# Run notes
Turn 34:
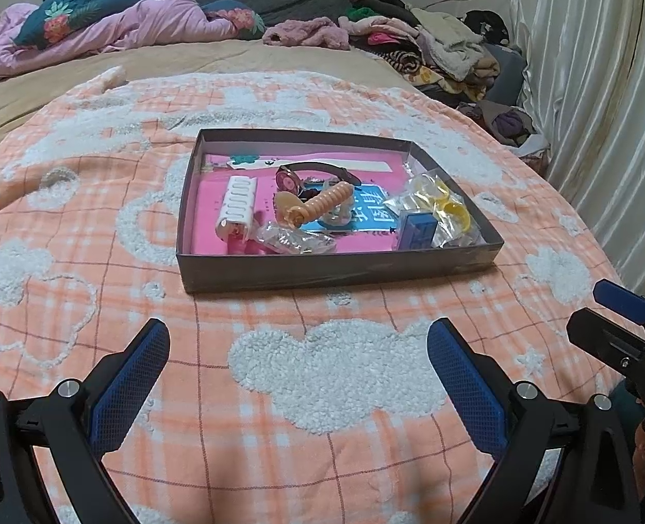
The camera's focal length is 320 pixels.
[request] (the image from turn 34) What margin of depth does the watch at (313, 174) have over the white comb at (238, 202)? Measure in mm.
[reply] 122 mm.
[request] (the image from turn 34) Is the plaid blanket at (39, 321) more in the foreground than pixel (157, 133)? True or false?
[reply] True.
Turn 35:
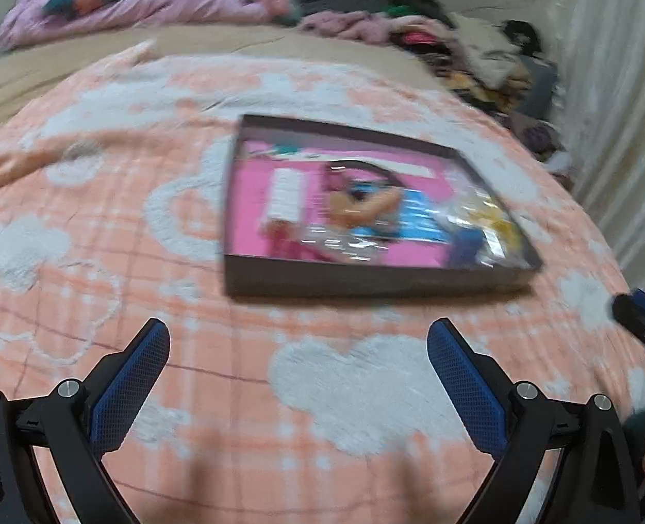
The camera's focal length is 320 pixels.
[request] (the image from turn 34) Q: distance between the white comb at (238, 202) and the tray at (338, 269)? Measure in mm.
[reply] 99 mm.
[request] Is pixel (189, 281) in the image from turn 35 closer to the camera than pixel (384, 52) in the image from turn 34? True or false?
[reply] True.
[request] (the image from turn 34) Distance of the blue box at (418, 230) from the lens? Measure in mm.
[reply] 274 mm.
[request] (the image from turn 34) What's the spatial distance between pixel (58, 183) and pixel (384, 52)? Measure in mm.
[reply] 1673 mm.
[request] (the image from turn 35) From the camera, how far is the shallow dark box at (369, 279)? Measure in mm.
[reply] 221 mm.
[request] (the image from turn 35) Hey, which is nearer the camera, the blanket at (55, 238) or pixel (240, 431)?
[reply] Pixel (240, 431).
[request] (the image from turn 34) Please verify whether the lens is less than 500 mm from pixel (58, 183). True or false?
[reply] True.
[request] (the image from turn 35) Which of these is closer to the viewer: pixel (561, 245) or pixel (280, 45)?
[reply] Pixel (561, 245).
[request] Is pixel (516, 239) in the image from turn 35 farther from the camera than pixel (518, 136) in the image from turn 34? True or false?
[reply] False.
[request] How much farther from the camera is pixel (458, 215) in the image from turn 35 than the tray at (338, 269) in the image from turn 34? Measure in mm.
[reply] 79 mm.
